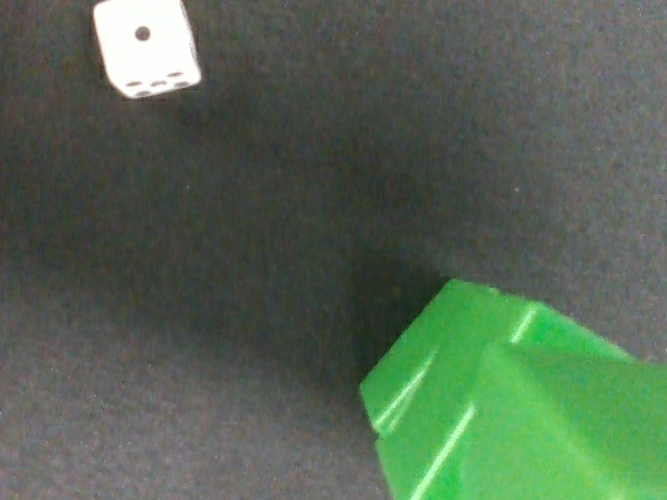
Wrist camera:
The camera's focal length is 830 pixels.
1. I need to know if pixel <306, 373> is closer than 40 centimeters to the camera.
yep
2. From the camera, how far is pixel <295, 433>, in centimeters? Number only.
17.6
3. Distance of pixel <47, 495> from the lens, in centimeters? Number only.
17.4
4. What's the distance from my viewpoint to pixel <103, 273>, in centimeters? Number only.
17.5
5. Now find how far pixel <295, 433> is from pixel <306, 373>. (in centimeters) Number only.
1.3
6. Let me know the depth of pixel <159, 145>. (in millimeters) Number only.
176
